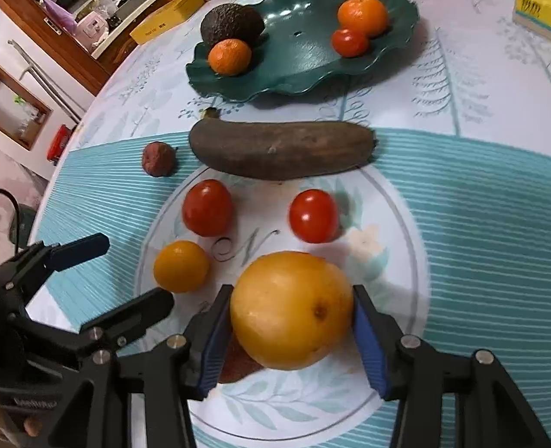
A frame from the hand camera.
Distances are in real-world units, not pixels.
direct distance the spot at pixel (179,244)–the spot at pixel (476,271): 16.6 cm
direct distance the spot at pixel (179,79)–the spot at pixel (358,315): 33.5 cm
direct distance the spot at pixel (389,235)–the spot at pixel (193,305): 12.6 cm
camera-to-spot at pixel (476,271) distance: 10.3 cm
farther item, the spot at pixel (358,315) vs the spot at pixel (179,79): The spot at pixel (179,79)
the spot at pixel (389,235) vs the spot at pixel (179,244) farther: The spot at pixel (179,244)
